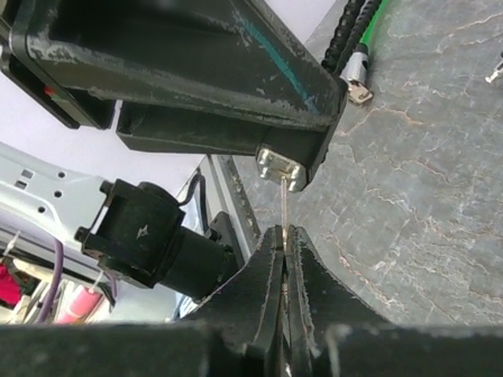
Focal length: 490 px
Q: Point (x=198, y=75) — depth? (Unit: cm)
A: 13.9
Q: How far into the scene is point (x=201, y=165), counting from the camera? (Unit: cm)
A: 79.1
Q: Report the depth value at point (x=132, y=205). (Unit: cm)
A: 44.9
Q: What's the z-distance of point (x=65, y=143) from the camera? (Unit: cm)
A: 74.5
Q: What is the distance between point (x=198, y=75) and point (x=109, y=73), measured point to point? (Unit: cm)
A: 2.4
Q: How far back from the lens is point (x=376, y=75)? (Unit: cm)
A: 46.6
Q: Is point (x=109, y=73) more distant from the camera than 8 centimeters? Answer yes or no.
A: Yes.
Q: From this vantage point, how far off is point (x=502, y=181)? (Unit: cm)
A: 27.9
